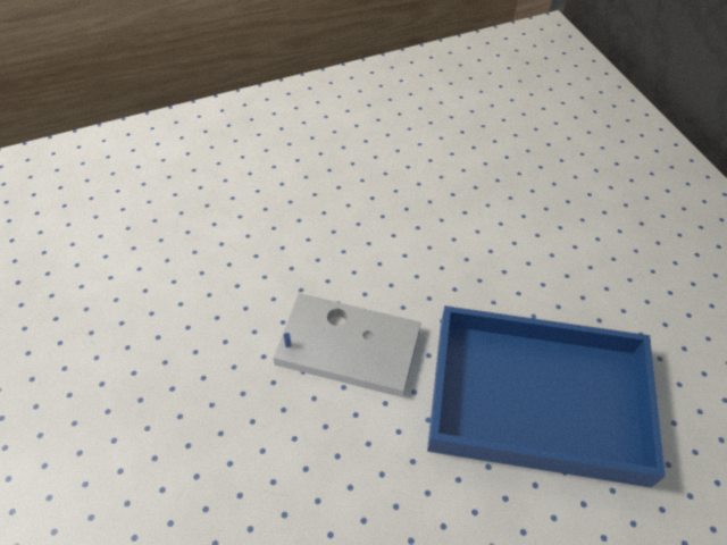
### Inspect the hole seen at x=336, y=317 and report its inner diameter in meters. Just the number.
0.019

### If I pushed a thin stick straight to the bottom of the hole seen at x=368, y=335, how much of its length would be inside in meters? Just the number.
0.005

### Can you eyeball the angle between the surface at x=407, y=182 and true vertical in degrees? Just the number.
90

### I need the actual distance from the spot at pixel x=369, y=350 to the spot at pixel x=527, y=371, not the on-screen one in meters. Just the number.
0.148

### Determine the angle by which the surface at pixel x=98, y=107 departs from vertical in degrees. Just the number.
0

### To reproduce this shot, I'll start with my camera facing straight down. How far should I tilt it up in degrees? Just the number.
35

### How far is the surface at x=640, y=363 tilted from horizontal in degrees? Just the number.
88

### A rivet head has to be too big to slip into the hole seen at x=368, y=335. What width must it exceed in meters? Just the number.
0.010

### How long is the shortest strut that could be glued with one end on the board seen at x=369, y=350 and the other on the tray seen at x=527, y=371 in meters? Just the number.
0.019

